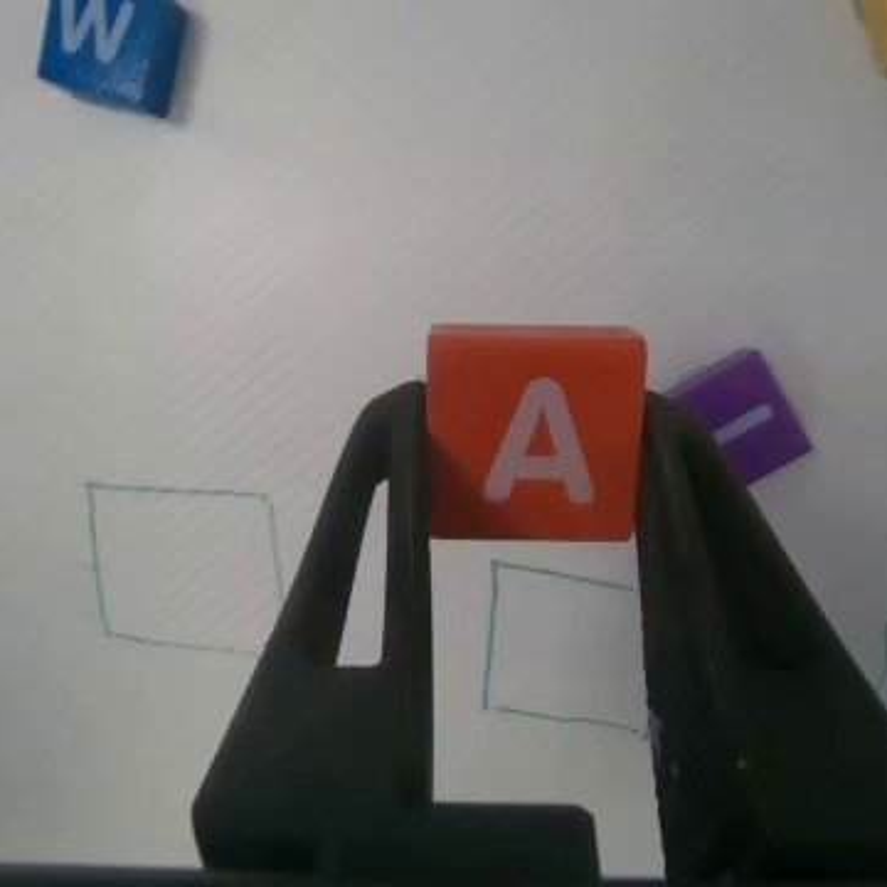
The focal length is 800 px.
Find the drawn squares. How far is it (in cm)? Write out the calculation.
Location: (562, 646)
Endpoints: (559, 720), (576, 574)
Size in pixels = sqrt((576 - 559)**2 + (720 - 574)**2) = 147 px
True size ~ 4.5 cm
Depth = focal length * true size / size in pixels = 800 * 4.5 / 147 = 24.5 cm
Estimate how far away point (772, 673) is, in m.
0.079
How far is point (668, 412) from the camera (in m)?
0.114
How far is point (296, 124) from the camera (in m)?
0.217
